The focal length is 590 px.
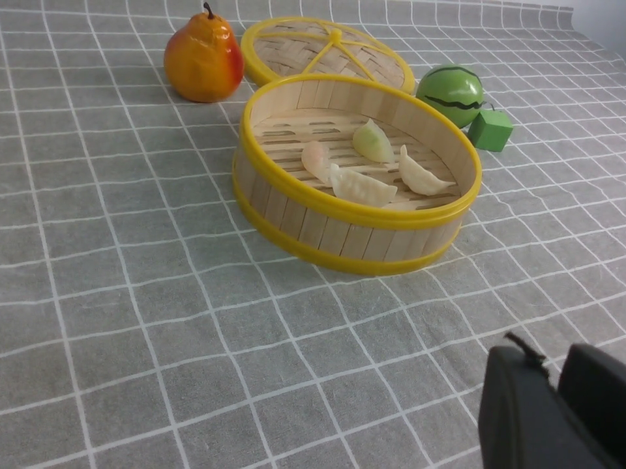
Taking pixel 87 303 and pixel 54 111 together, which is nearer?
pixel 87 303

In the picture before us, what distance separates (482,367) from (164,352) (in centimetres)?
24.3

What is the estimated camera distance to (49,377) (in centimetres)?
36.3

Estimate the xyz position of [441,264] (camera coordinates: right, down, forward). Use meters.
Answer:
(0.119, 0.028, 0.544)

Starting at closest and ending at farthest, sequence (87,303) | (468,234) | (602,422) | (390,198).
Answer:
(602,422) < (87,303) < (390,198) < (468,234)

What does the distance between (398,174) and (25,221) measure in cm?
32.2

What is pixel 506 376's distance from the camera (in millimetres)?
102

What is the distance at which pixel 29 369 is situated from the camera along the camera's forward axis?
0.364 m

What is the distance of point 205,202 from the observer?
20.61 inches

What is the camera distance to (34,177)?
49.4 cm

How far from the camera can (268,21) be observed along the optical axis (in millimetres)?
782

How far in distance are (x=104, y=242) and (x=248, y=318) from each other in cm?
12.8

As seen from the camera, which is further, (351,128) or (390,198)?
(351,128)

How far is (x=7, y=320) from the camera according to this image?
1.265 feet

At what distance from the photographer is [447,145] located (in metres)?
0.571

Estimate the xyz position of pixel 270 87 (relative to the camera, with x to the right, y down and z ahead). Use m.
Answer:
(-0.041, -0.140, 0.562)

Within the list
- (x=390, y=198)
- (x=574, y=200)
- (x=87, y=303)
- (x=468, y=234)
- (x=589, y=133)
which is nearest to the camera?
(x=87, y=303)

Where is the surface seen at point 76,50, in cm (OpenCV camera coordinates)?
(-26.3, -20.5, 66.4)

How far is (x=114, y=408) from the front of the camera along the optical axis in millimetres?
358

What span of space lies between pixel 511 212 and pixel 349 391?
0.334 metres

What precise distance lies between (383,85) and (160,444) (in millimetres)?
410

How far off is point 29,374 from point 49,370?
11mm

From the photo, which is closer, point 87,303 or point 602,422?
point 602,422
